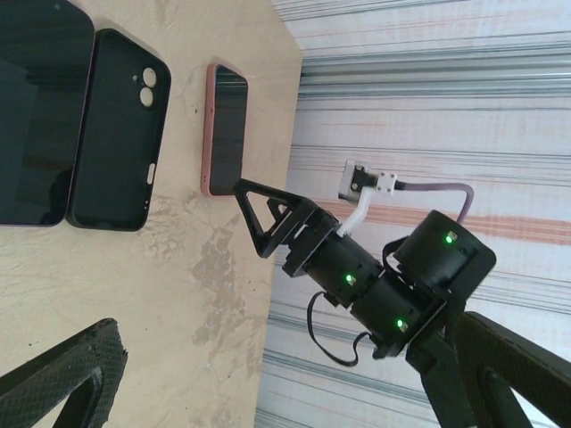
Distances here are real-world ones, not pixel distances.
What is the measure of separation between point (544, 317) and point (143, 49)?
0.643 m

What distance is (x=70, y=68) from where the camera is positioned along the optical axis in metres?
0.230

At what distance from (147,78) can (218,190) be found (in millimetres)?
145

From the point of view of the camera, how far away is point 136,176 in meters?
0.300

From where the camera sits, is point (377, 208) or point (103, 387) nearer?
point (103, 387)

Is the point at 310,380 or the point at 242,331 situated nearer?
the point at 242,331

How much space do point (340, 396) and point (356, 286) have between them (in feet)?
1.338

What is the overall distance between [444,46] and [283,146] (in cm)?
30.3

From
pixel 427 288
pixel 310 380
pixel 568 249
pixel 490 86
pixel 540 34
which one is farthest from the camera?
pixel 310 380

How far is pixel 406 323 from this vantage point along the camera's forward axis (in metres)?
0.296

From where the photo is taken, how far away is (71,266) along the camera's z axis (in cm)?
25.5

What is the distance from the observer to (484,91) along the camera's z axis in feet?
1.893

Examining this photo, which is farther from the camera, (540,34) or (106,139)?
(540,34)

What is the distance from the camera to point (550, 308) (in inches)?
20.64

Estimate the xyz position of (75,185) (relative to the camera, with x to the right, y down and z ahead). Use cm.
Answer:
(-14.7, -1.9, 24.5)

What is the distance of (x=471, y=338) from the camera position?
8.2 cm

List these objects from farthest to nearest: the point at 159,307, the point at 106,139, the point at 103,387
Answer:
the point at 159,307 → the point at 106,139 → the point at 103,387

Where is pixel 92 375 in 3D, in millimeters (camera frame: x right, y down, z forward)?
(-44, 38, 79)

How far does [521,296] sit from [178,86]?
22.65 inches

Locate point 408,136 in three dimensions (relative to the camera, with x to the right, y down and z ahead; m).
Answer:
(0.225, -0.134, 0.618)

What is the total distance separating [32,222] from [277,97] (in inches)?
16.22

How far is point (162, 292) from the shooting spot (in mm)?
351

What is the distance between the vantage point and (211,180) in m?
0.392
